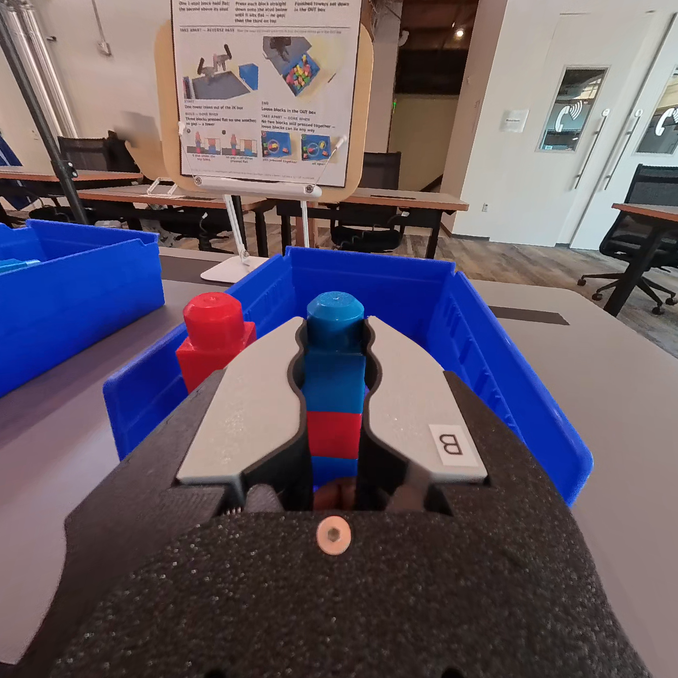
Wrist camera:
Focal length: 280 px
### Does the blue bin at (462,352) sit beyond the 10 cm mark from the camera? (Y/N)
Y

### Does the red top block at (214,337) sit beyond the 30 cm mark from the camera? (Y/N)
N

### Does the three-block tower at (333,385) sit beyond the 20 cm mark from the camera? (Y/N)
N

